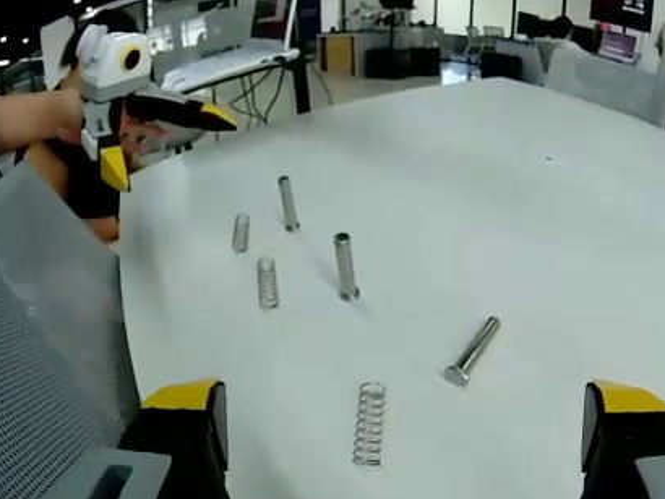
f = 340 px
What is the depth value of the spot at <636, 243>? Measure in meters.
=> 0.271 m
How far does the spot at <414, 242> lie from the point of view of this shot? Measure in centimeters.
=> 32.5 cm
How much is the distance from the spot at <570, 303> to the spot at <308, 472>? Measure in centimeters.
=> 23.5 cm
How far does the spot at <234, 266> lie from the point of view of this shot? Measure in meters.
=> 0.326 m
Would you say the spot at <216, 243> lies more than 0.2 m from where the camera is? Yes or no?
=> Yes
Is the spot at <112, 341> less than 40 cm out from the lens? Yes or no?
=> Yes
